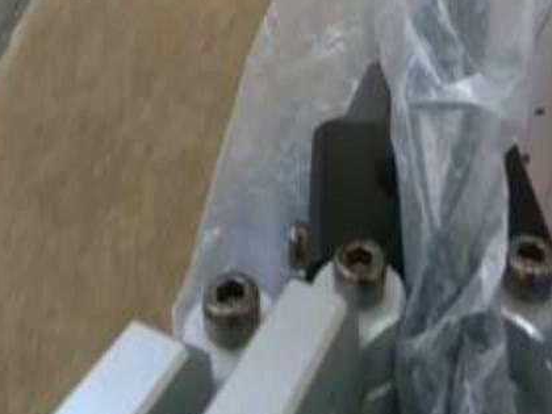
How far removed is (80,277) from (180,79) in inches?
4.62

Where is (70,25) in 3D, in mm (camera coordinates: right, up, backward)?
(-140, 94, -449)

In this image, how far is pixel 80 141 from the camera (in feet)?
1.401

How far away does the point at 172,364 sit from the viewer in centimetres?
8.1

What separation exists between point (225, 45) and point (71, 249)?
0.145 m

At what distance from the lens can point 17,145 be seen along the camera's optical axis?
1.384 ft

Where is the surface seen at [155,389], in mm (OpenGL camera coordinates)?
(-14, -16, -78)

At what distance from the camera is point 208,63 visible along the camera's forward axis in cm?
45.2

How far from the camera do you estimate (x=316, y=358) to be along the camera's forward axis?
0.079 m

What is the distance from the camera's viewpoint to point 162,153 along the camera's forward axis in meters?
0.431

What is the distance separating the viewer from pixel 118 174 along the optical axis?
424 mm

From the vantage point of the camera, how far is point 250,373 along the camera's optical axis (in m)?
0.078
